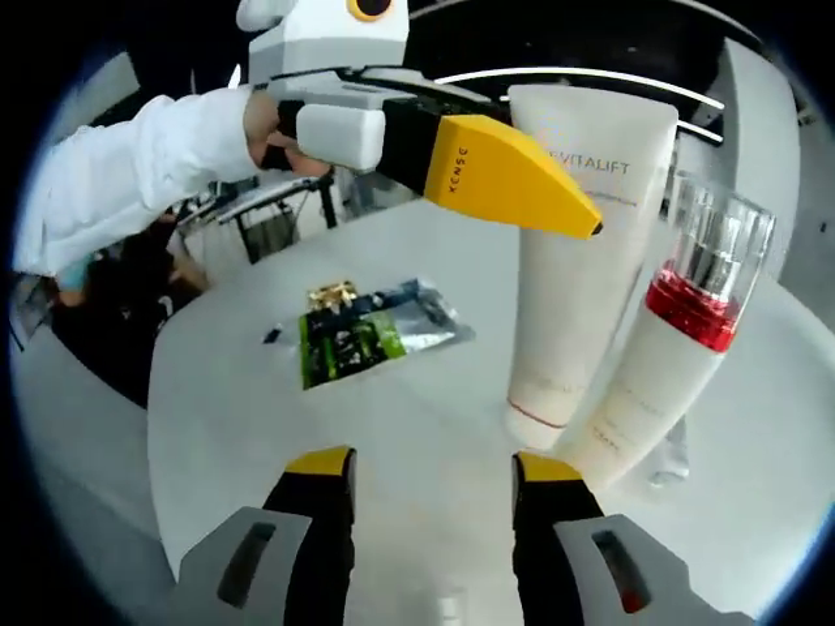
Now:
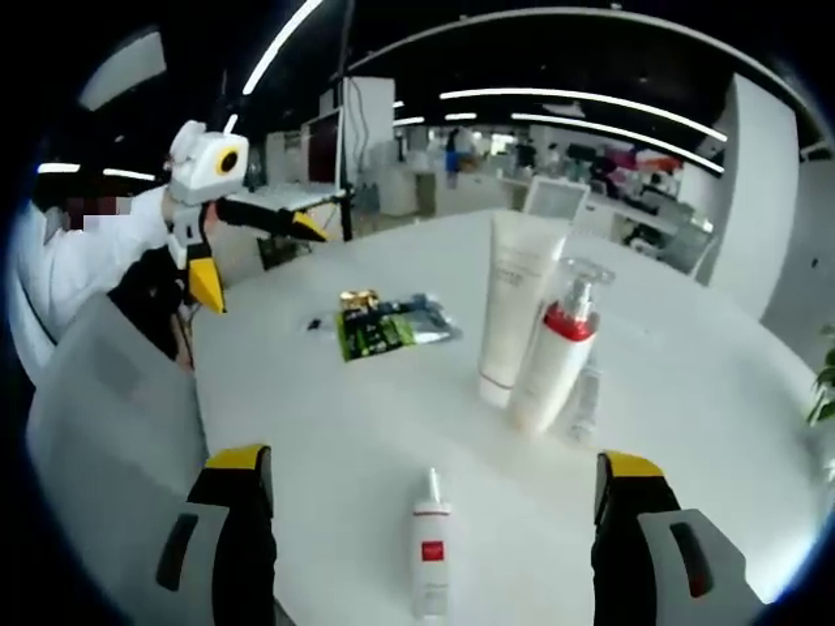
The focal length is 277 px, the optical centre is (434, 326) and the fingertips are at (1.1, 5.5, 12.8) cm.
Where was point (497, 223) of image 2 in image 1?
[535, 108]
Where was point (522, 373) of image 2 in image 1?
[590, 399]
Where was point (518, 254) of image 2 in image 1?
[586, 167]
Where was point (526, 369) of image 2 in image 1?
[599, 392]
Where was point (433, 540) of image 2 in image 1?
out of view
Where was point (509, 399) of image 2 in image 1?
[558, 442]
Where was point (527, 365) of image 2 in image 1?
[603, 385]
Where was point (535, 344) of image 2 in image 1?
[623, 348]
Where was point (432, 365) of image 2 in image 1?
[431, 386]
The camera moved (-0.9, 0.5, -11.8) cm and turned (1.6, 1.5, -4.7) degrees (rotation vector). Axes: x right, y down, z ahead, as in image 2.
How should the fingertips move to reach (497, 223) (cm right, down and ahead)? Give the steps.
Same point in image 1: (535, 108)
Lens distortion: too large to triangulate
Estimated depth ≈ 19.4 cm
Right of the camera ≈ 4.7 cm
Down from the camera ≈ -7.7 cm
Offset = (right, down, depth) - fingertips = (4.7, -7.7, 19.4) - (1.1, 5.5, 12.8) = (3.6, -13.2, 6.6) cm
Between the fingers? no
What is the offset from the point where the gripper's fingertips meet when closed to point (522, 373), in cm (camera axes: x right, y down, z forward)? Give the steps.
Same point in image 1: (590, 399)
Lens distortion: too large to triangulate
Estimated depth ≈ 23.1 cm
Right of the camera ≈ 7.7 cm
Down from the camera ≈ 4.1 cm
Offset = (right, down, depth) - fingertips = (7.7, 4.1, 23.1) - (1.1, 5.5, 12.8) = (6.6, -1.4, 10.3) cm
Between the fingers? no
